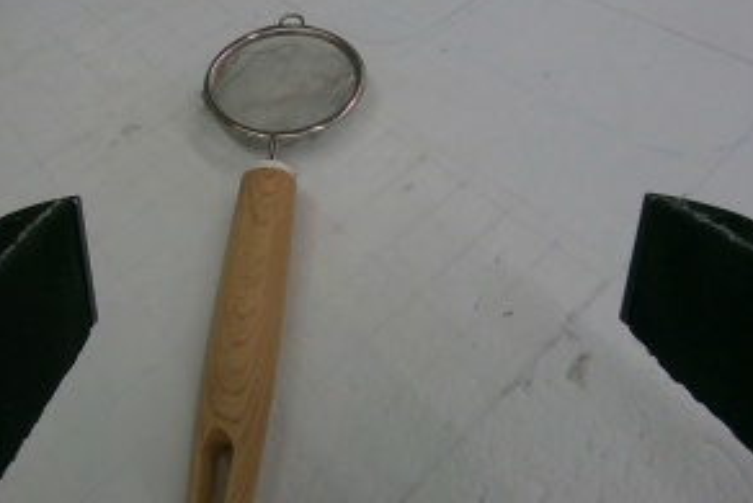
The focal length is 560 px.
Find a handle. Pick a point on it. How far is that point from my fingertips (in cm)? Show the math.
Where the fingertips would meet: at (339, 236), depth ≈ 11.2 cm
Handle: at (246, 334), depth ≈ 16.4 cm
Ahead = object depth − fingertip depth = 16.4 − 11.2 = 5.2 cm
Right of the fingertips ≈ -2.3 cm
Down from the fingertips ≈ 3.3 cm
Straight-line distance = √(ahead² + right² + down²) = √(5.2² + (-2.3)² + 3.3²) = 6.6 cm
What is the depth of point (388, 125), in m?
0.232
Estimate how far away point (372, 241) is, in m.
0.197
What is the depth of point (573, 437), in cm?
14.8
